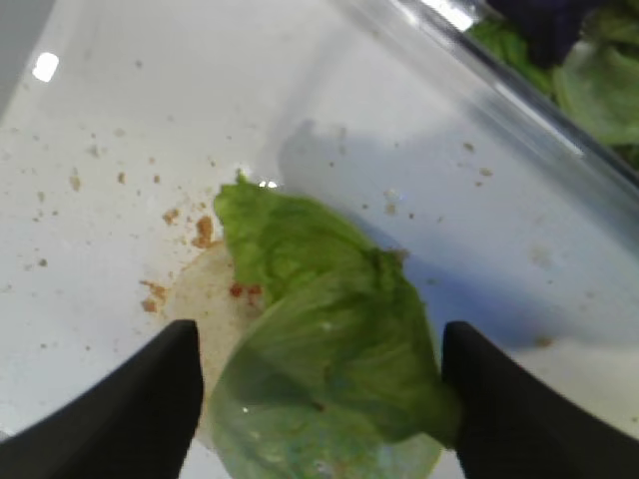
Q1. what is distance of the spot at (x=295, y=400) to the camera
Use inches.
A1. 4.7 in.

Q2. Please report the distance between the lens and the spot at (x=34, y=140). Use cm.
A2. 15.9 cm.

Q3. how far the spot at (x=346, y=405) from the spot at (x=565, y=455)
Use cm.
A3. 5.7 cm.

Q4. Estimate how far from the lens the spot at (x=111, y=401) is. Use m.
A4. 0.081 m.

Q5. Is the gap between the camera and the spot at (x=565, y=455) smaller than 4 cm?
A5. No.

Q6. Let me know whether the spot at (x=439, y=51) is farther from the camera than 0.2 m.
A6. No.

